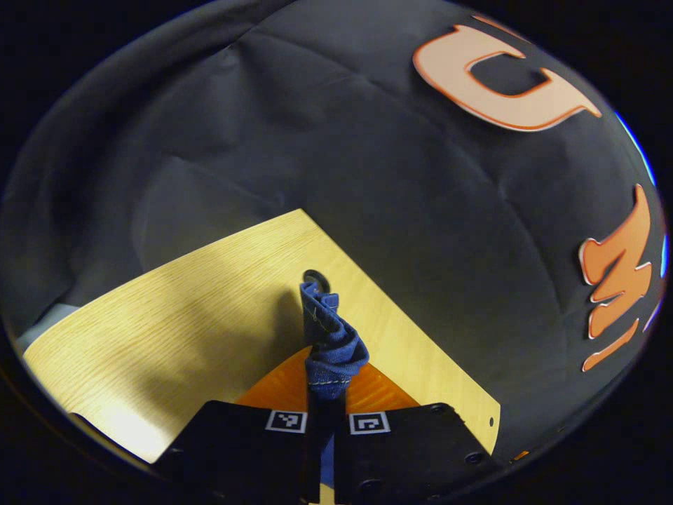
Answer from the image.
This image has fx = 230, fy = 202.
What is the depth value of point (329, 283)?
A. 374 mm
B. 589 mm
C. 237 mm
A. 374 mm
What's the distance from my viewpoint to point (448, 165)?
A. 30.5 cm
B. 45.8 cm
A. 30.5 cm
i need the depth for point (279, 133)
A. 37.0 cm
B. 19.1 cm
A. 37.0 cm
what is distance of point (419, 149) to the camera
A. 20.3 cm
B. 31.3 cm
B. 31.3 cm
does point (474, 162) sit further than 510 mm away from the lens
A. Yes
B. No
B. No
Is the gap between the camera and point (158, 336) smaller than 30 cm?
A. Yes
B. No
A. Yes
